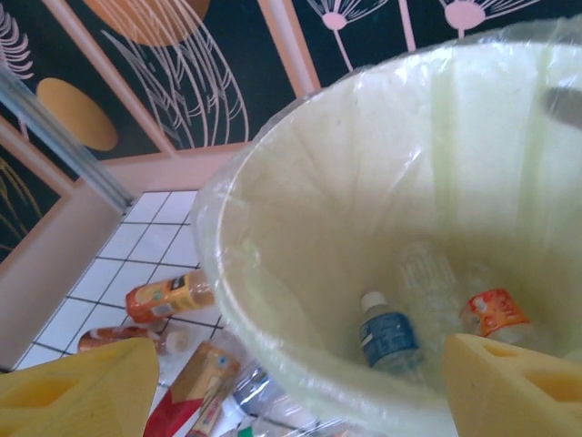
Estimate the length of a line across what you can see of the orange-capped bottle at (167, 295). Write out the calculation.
True span ≈ 5.4 cm
Edges: (163, 282), (173, 314)
Span in the image = sqrt((173 - 163)^2 + (314 - 282)^2) = 34 px
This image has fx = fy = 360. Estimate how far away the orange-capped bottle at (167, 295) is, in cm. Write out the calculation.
Depth = focal length * true span / span in the image = 360 * 5.4 / 34 = 57.2 cm
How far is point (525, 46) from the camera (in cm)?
24.1
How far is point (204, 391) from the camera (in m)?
0.432
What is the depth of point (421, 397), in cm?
13.0
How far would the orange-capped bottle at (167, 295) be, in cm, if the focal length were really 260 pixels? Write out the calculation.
Depth = focal length * true span / span in the image = 260 * 5.4 / 34 = 41.3 cm
